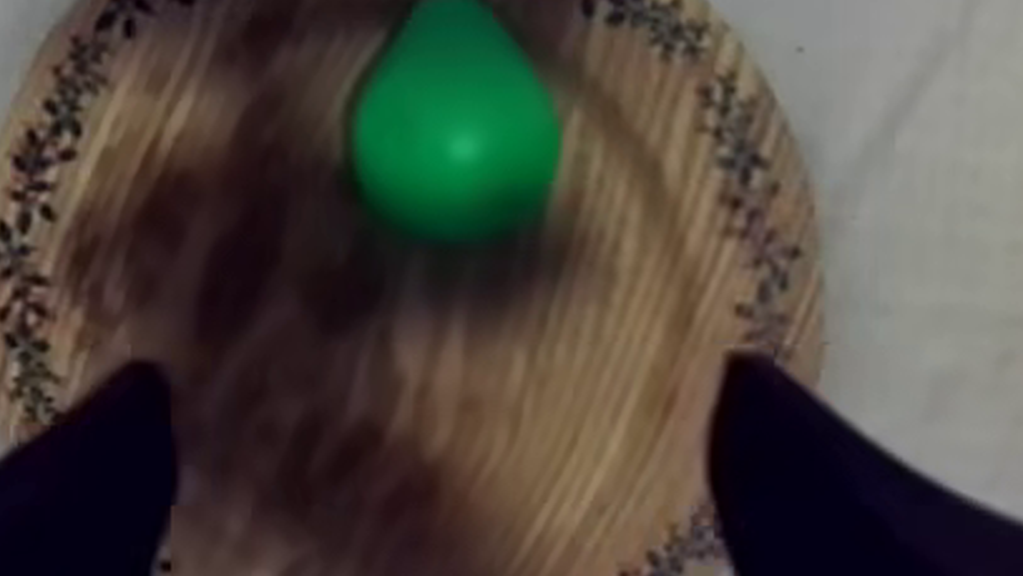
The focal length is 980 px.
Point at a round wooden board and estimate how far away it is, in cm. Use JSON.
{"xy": [240, 330], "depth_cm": 33.3}
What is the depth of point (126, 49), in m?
0.325
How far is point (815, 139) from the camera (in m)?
0.338
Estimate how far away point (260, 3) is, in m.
0.328
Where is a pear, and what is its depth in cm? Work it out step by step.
Location: (453, 134)
Opposite edges: (391, 38), (507, 229)
Size in the image = √((507 − 391)² + (229 − 38)²) = 223 px
Physical size ≈ 6.8 cm
Depth = focal length × physical size / size in the image = 980 × 6.8 / 223 = 29.9 cm
